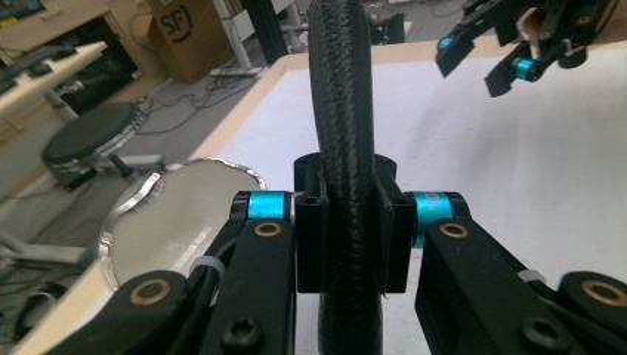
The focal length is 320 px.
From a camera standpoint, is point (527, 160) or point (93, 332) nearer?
point (93, 332)

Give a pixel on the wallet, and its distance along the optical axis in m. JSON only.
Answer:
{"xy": [343, 139], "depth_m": 0.093}

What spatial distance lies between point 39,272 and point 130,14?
6.149ft

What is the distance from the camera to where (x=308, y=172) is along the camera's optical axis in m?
0.099

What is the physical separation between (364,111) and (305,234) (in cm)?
4.0

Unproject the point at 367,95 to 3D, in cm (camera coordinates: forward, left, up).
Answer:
(9.5, -1.6, 2.4)

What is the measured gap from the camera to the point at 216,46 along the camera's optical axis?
8.277 ft

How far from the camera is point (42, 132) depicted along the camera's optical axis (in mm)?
1529

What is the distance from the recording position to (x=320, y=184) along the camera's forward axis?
0.309 feet

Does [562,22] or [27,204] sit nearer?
[562,22]

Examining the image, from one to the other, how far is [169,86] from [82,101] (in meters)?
0.609

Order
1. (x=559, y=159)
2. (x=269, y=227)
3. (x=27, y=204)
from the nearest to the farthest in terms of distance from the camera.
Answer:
(x=269, y=227) → (x=559, y=159) → (x=27, y=204)

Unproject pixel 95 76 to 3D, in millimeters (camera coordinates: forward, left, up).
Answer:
(2326, 1595, 741)

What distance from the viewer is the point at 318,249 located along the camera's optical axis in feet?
0.277

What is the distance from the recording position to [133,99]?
8.308 feet

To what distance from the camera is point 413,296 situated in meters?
0.250

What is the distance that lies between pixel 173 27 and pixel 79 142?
1638 mm

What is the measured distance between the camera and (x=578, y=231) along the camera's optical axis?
9.94 inches
